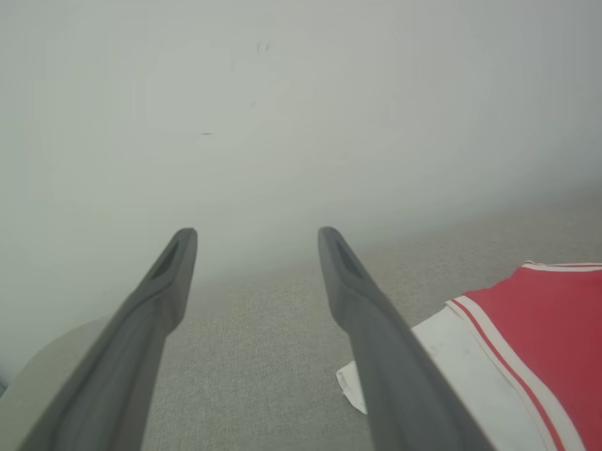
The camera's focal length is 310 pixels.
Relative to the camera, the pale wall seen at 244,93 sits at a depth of 41.7 cm.
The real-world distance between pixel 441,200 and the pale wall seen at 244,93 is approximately 37.7 cm.
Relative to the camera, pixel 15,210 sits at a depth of 42.4 cm.
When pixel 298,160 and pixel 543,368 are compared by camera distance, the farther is pixel 298,160.
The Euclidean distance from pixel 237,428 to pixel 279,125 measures 37.3 cm.
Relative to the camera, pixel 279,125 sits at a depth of 44.6 cm.
